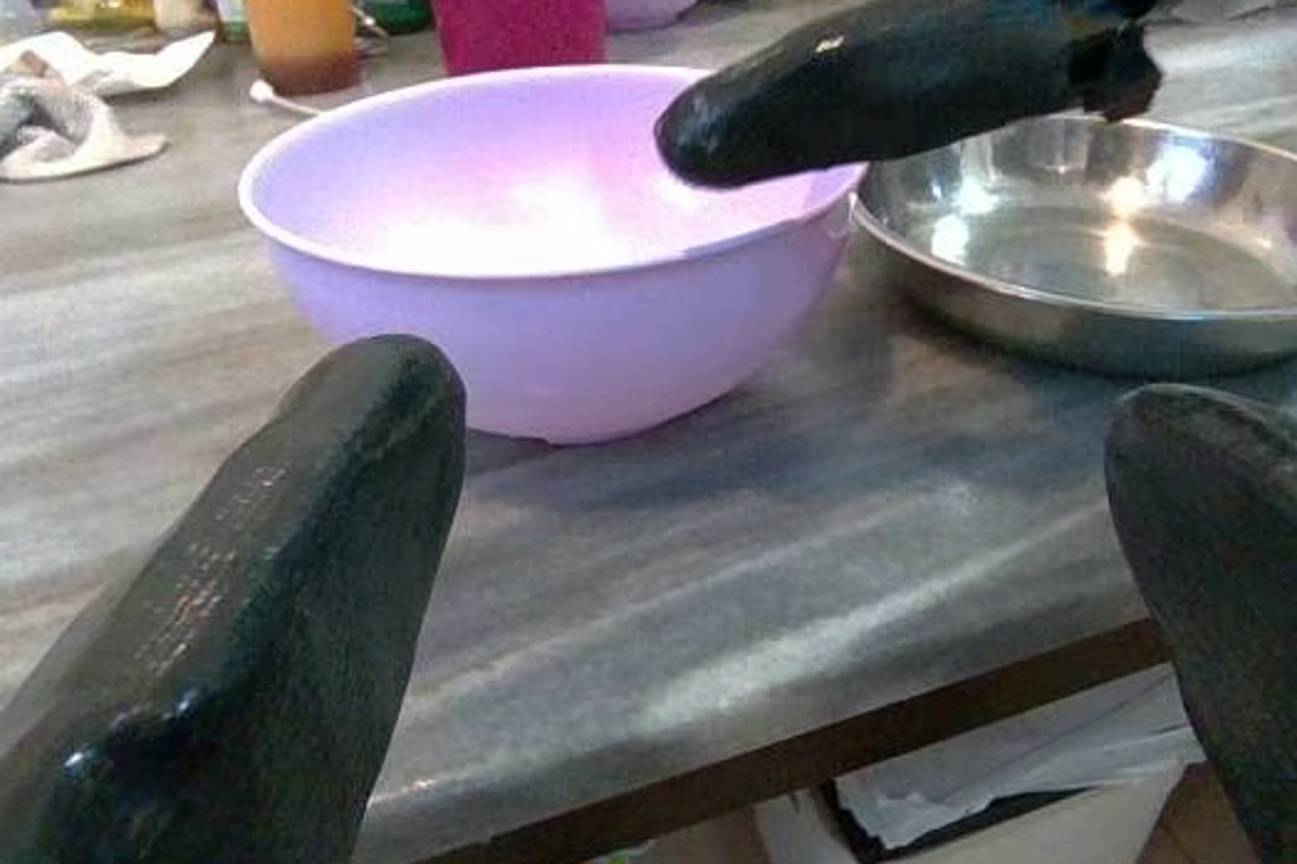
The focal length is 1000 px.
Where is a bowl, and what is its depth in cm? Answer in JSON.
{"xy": [501, 219], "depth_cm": 28.6}
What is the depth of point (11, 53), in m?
0.522
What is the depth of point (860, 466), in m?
0.229
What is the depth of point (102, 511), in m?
0.218
